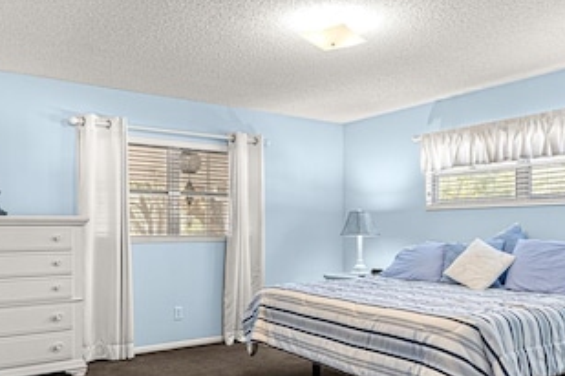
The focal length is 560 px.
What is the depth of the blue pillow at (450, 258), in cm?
474.2
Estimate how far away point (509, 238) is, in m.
4.613
